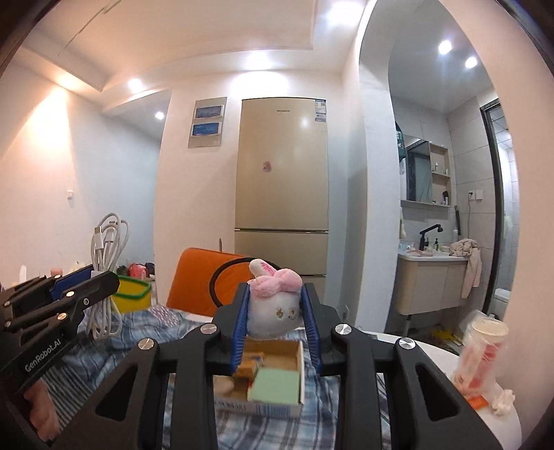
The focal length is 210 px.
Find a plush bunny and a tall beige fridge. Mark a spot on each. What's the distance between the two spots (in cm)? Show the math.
Plush bunny: pixel (274, 305), depth ≈ 10.8 cm
Tall beige fridge: pixel (281, 210), depth ≈ 116.7 cm
Gap across the image ≈ 16.8 cm
Depth gap = 116.7 - 10.8 = 105.9 cm
Total distance = √(gap across the image² + depth gap²) = √(16.8² + 105.9²) = 107.2 cm
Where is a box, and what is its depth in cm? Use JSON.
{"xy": [285, 355], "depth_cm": 40.7}
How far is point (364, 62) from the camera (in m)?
1.067
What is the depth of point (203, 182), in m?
1.699
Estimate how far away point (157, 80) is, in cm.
157.7
